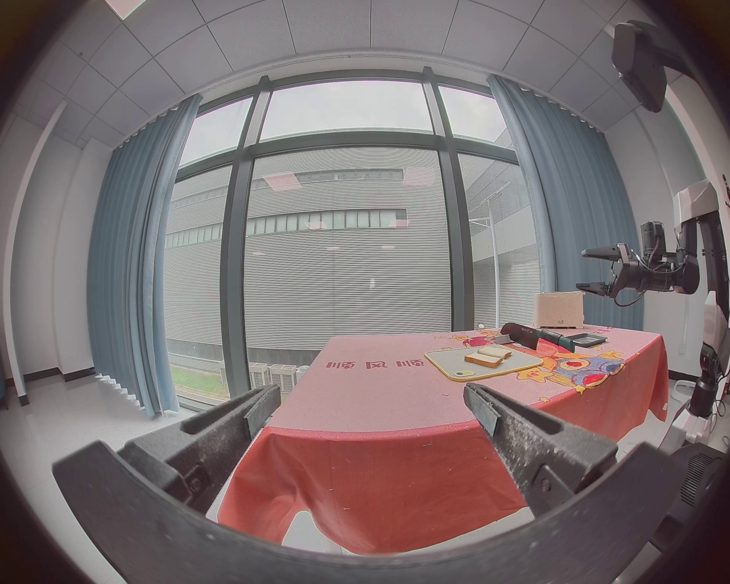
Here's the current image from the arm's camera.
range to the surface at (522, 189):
114.6 cm
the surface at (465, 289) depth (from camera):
105.7 cm
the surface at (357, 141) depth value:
113.6 cm
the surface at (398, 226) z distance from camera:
118.8 cm
